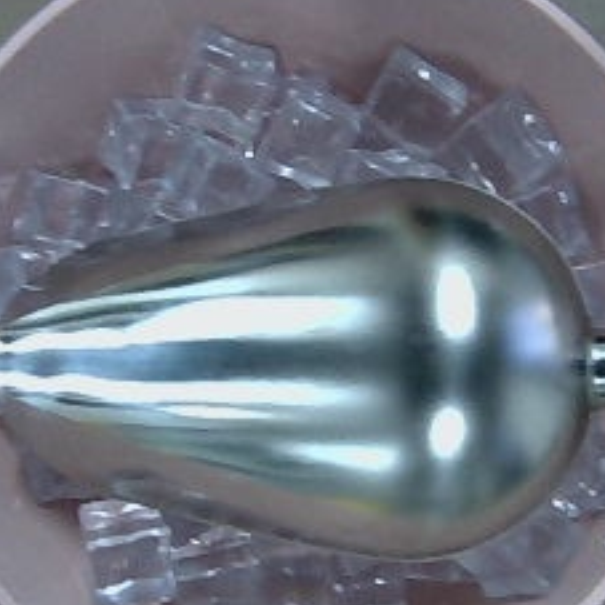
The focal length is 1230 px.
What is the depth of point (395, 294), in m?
0.283
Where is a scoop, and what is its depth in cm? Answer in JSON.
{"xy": [366, 366], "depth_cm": 28.3}
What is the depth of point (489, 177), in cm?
33.3
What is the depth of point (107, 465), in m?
0.316
